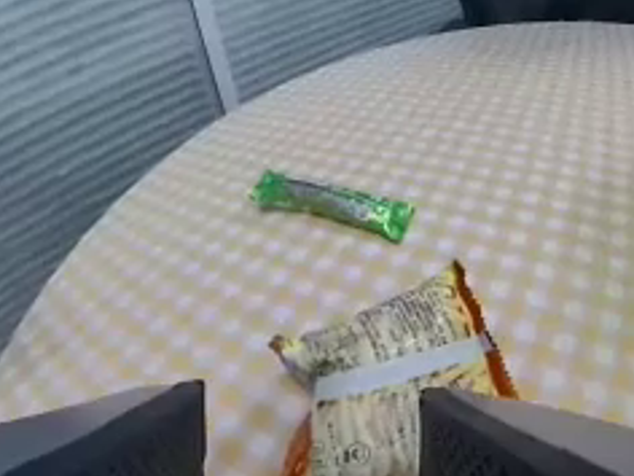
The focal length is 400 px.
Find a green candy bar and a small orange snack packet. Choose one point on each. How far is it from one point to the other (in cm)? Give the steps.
Green candy bar: at (382, 216), depth ≈ 25.4 cm
Small orange snack packet: at (364, 369), depth ≈ 13.4 cm
Difference in the image plane ≈ 5.4 cm
Depth difference = 25.4 - 13.4 = 12.0 cm
Straight-line distance = sqrt(difference in the image plane^2 + depth difference^2) = sqrt(5.4^2 + 12.0^2) = 13.2 cm
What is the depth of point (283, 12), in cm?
69.5
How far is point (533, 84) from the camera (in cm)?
38.7
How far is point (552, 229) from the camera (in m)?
0.23
